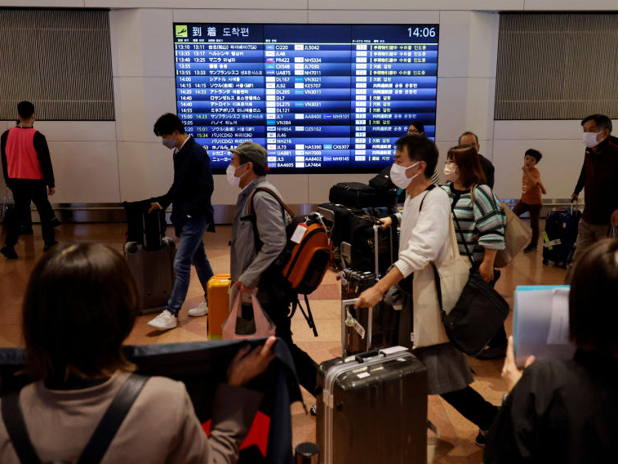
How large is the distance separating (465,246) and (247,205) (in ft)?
4.58

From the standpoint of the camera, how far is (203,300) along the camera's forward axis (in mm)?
6797

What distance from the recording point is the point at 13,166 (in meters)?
8.83

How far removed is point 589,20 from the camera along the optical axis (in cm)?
1048

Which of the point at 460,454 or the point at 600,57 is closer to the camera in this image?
the point at 460,454

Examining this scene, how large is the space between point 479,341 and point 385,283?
1.97 feet

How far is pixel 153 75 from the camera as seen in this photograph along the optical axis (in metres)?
9.94

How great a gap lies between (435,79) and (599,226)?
16.5ft

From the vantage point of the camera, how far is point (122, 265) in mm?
1492

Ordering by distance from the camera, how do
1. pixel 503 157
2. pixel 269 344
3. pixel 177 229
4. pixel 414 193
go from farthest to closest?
pixel 503 157
pixel 177 229
pixel 414 193
pixel 269 344

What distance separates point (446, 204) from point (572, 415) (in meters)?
1.97

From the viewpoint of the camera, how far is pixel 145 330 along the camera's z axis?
231 inches

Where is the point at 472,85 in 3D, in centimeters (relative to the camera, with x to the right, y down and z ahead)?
(270, -242, 1032)

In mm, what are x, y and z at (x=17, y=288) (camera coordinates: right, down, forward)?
(-3252, 635, 7070)

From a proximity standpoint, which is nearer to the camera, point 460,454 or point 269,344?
point 269,344

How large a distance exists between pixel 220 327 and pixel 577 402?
3.98 meters

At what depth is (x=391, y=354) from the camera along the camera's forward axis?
3132 millimetres

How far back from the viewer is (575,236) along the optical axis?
8.03m

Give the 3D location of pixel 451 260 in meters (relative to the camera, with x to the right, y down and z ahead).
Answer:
(0.77, 0.15, 3.38)

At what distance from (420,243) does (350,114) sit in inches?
281

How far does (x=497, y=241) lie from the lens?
12.6ft

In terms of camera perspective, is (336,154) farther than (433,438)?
Yes

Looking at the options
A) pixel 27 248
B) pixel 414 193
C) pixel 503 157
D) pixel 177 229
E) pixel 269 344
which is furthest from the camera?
pixel 503 157
